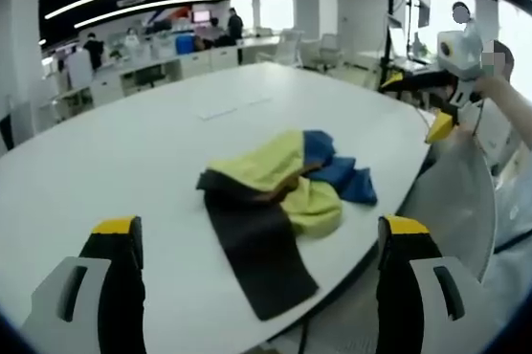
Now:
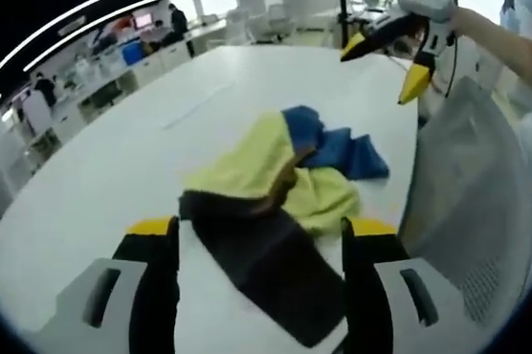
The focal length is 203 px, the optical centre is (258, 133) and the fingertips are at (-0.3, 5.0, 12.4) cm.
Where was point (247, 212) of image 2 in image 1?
[250, 198]
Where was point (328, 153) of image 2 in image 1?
[330, 173]
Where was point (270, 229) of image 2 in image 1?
[264, 215]
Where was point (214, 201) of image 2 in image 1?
[228, 183]
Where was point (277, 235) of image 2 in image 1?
[268, 222]
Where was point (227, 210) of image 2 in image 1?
[235, 192]
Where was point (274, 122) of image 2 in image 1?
[294, 138]
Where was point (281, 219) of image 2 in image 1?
[275, 211]
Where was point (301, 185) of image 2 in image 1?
[300, 190]
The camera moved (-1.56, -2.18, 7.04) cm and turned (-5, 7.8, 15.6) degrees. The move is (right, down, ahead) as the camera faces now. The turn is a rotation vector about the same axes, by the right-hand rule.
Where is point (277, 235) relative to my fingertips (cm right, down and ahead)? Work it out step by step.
Match in image 1: (268, 222)
Lens distortion: too large to triangulate
Depth by eye ≈ 22.0 cm
Right of the camera ≈ 2.2 cm
Down from the camera ≈ 12.3 cm
Offset = (right, down, depth) − fingertips = (2.2, 12.3, 22.0) − (-0.3, 5.0, 12.4) = (2.5, 7.3, 9.6) cm
Between the fingers? no
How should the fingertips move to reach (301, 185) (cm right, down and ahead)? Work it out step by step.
Match in image 1: (300, 190)
Lens distortion: small
With the camera's turn undone = (300, 190) rotated by (5, -7.8, -15.6) degrees = (282, 161)
Disparity in y = 161 − 185 = -24 px
Pixels from centre = 161 − 133 = 28 px
Depth = (focal length × move down − pixels from centre × move ahead) ÷ disparity = (203 × (-2.18) − 28 × 7.04) ÷ (-24) = (-442.54 − 197.12) ÷ (-24) = -639.66 ÷ (-24) = 26.7 cm
Right of the camera ≈ 5.9 cm
Down from the camera ≈ 7.1 cm
Offset = (right, down, depth) − fingertips = (5.9, 7.1, 26.7) − (-0.3, 5.0, 12.4) = (6.2, 2.1, 14.3) cm
Between the fingers? no
